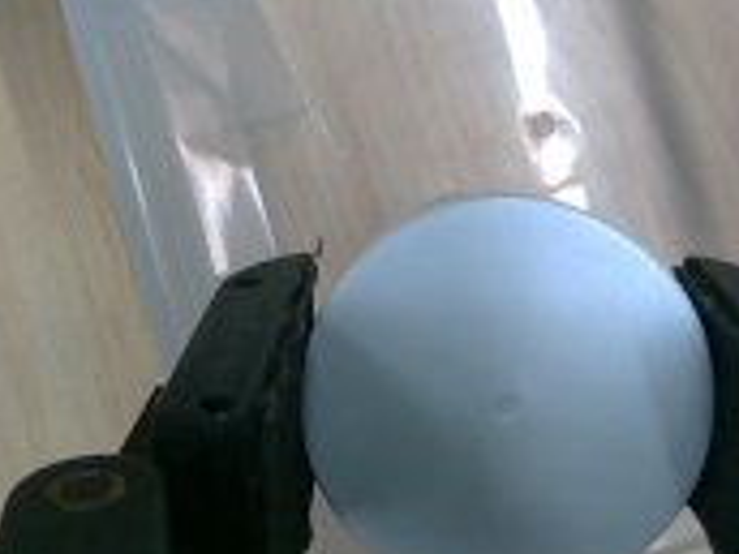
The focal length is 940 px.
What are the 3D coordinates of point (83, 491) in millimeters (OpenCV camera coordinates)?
(-21, 16, 70)

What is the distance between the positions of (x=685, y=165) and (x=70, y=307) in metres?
0.151

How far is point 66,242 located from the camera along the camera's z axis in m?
0.227

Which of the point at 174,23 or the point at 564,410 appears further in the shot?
the point at 174,23

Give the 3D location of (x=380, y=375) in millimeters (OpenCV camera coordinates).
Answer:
(1, 9, 86)

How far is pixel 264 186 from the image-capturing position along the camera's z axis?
224mm

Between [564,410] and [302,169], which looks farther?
[302,169]

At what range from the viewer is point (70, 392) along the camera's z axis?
0.745 ft

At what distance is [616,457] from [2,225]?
0.602ft

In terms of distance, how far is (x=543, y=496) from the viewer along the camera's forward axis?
3.30 inches

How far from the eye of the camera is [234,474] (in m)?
0.073

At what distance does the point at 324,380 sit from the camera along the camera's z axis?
0.285 ft

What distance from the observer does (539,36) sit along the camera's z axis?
0.220m

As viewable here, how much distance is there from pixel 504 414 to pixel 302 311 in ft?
0.077

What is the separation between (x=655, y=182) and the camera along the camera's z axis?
0.220 meters

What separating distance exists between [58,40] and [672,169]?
0.493 feet

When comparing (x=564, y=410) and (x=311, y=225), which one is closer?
(x=564, y=410)

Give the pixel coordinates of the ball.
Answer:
[504, 397]
